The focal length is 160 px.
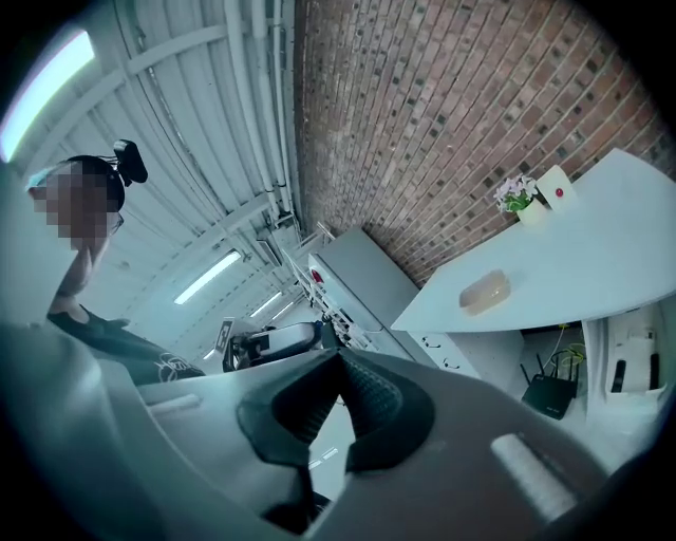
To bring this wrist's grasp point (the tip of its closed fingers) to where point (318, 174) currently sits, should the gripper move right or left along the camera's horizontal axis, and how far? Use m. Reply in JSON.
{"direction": "left", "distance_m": 0.197}

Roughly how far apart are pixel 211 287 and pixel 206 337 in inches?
81.64

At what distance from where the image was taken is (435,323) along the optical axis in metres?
0.55

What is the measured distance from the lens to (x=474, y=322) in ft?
1.23

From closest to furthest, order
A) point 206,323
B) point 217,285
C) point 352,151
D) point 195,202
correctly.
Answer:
1. point 352,151
2. point 195,202
3. point 217,285
4. point 206,323

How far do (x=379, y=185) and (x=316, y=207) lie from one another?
1155mm

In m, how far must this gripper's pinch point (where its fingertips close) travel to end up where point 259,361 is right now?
0.15

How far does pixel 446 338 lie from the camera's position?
57.8cm

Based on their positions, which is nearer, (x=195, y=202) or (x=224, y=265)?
(x=195, y=202)

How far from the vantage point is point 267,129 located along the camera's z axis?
1038 millimetres

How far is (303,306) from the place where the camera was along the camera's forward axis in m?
5.15

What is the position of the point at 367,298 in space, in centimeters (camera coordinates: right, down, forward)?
(22.8, 21.4, 124.1)

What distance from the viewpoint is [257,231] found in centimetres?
262.1

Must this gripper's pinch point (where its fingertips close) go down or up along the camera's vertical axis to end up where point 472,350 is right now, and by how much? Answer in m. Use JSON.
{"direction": "down", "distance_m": 0.304}

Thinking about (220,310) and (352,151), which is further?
(220,310)

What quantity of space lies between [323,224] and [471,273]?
1.89 m

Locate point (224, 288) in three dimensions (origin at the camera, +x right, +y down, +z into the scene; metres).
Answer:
(-2.561, 0.393, 3.143)

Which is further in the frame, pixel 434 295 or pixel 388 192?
pixel 388 192

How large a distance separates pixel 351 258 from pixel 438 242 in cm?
68.6

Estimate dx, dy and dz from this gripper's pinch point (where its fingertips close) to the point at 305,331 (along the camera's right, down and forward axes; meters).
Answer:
(-0.030, 0.014, 0.065)

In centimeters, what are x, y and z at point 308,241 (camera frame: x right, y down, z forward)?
(-39.4, -40.5, 210.3)

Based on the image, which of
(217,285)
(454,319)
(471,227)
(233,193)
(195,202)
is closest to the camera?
(454,319)

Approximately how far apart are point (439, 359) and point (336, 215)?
5.375 ft

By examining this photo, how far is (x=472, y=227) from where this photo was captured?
71.4 cm

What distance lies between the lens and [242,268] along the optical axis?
3.13 meters

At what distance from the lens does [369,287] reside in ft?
4.17

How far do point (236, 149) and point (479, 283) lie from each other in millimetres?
2241
